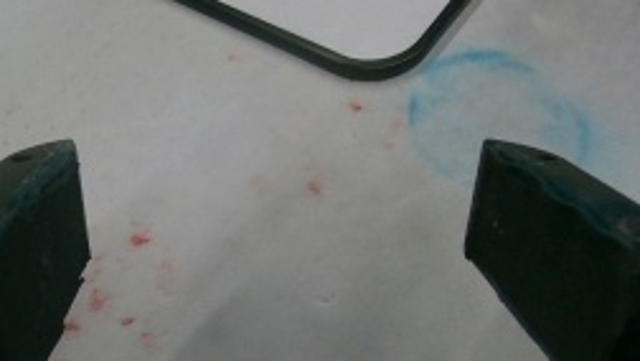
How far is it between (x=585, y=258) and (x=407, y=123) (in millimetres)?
77

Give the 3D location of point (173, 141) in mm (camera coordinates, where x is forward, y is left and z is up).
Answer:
(149, 40, 11)

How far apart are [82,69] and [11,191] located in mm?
95

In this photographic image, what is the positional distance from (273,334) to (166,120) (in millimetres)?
69

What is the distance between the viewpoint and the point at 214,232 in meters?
0.134

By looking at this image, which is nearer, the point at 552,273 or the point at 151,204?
the point at 552,273

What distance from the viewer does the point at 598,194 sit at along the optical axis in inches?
3.42

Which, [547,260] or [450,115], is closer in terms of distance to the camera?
[547,260]

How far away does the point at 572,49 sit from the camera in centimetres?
16.9

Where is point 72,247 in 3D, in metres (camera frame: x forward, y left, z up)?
(0.097, 0.046, -0.012)

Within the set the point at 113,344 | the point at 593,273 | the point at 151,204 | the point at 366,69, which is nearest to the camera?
the point at 593,273

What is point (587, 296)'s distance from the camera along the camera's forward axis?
0.270 feet

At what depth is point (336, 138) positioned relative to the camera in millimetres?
150

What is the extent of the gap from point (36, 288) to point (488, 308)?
0.093 metres

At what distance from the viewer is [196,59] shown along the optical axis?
0.546ft

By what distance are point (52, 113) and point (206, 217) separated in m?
0.061

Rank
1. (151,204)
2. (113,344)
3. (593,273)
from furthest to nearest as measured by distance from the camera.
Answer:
(151,204)
(113,344)
(593,273)

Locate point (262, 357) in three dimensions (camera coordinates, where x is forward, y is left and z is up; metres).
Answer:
(0.117, 0.013, -0.038)

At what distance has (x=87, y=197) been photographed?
0.138 meters

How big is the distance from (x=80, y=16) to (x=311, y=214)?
4.26 inches

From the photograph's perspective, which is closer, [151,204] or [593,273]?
[593,273]

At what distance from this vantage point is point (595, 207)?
0.084 meters

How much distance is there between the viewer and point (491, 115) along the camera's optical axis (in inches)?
6.10
